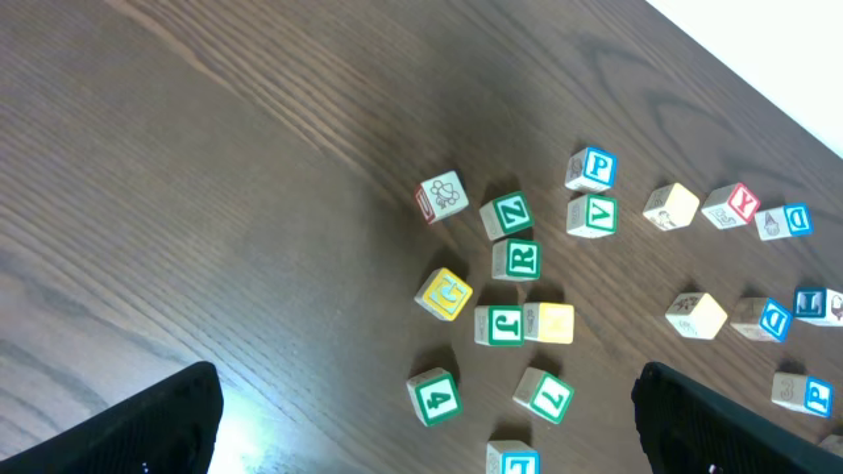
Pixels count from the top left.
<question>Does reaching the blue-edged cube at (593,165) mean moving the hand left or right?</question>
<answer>Right.</answer>
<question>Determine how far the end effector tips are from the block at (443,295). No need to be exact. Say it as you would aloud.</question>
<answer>Two hundred twenty-eight millimetres.</answer>
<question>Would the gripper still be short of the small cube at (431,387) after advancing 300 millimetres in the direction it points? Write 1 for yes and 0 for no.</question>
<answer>0</answer>
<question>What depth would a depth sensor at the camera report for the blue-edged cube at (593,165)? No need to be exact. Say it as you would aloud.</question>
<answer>Three hundred seventy millimetres.</answer>
